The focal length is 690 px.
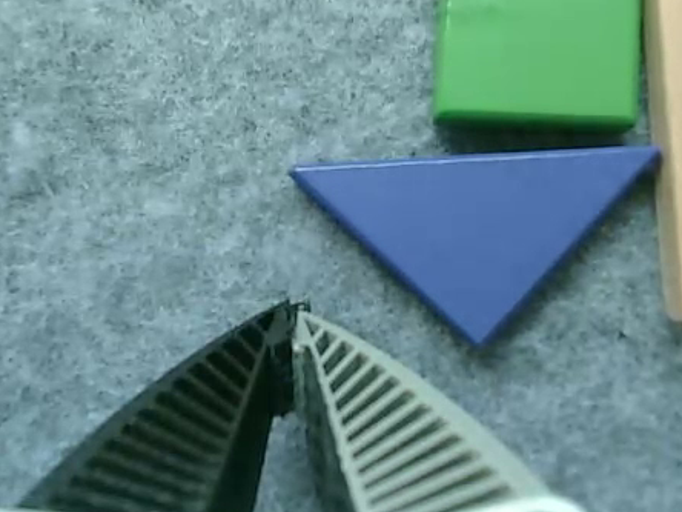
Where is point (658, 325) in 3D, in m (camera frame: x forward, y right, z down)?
(0.124, 0.055, 0.012)

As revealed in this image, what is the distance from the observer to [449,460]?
88mm

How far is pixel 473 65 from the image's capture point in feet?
0.38

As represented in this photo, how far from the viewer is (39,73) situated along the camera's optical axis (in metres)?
0.13

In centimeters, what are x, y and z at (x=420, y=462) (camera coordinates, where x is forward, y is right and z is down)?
(8.8, 1.0, 2.5)

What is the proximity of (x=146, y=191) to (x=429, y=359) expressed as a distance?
0.200ft

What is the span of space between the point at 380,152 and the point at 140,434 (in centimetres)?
6.4

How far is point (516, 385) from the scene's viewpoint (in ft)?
0.41

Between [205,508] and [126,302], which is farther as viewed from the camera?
[126,302]

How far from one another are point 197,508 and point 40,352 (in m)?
0.06

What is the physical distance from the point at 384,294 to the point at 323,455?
0.117ft

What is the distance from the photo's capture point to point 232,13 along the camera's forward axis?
0.13m

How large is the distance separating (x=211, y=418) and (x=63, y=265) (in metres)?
0.05

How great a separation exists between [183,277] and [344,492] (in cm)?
5.8

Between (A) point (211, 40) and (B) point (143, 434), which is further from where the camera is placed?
(A) point (211, 40)

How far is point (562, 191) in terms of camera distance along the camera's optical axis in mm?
116

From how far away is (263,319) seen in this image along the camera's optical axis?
4.68 inches

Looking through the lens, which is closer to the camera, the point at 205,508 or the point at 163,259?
the point at 205,508

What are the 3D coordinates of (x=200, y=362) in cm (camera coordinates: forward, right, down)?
(10.7, -2.2, 1.6)

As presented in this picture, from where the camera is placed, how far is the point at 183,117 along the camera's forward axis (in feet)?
0.42

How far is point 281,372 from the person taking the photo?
0.370ft
